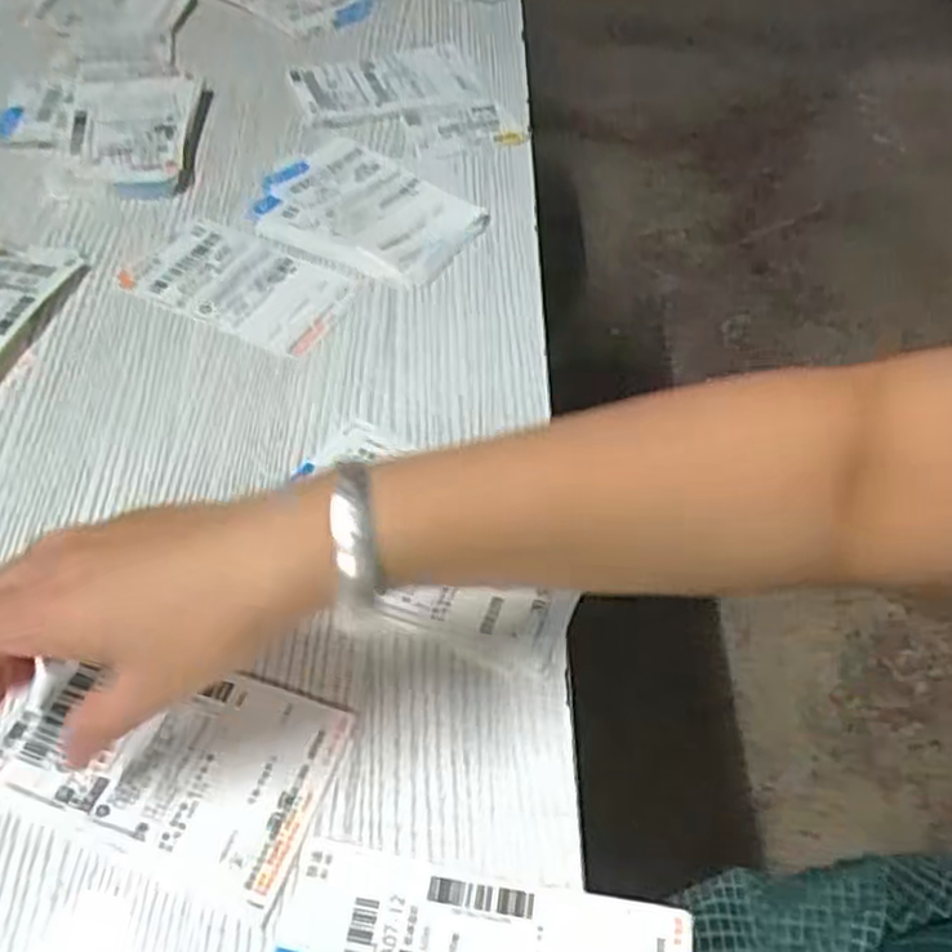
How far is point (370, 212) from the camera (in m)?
0.572
